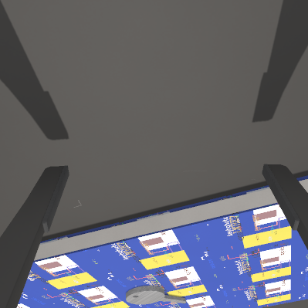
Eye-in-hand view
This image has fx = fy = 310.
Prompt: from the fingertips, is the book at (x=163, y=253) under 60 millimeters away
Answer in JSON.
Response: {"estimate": false}

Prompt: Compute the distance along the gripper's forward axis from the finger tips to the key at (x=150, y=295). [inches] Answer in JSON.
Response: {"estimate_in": 1.5}

